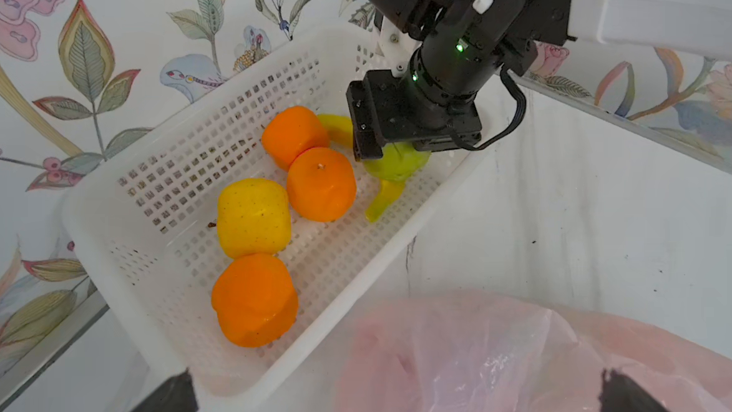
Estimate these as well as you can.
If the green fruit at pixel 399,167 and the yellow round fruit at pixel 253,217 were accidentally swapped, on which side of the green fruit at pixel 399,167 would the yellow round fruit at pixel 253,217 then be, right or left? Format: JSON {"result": "right"}
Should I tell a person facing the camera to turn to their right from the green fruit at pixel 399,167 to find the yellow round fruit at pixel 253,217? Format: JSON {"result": "yes"}
